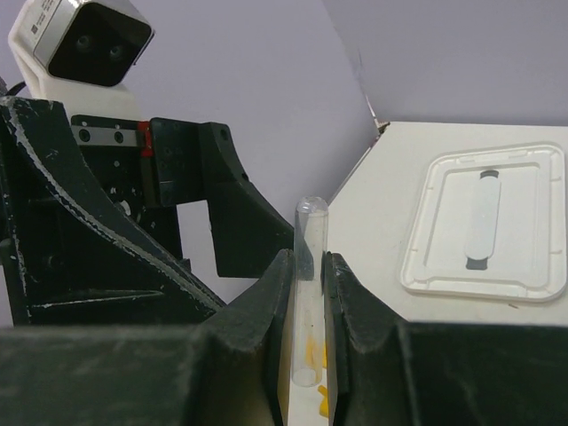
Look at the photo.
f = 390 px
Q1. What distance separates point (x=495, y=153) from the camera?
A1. 64.1 cm

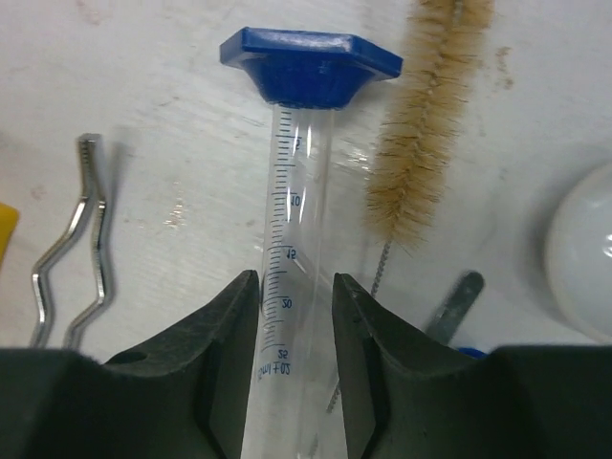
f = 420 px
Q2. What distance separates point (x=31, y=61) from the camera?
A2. 16.7 cm

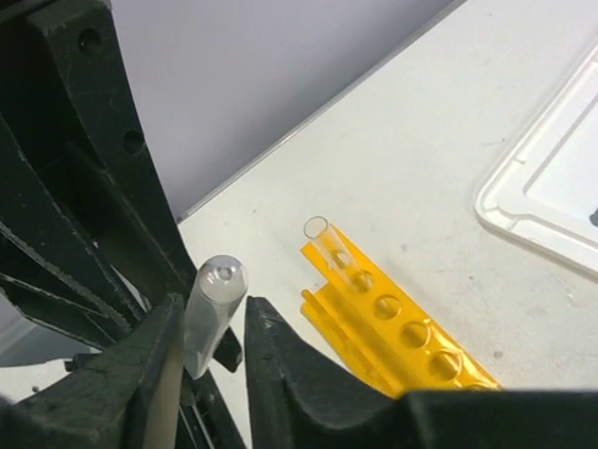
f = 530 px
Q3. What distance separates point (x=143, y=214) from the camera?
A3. 16.0 cm

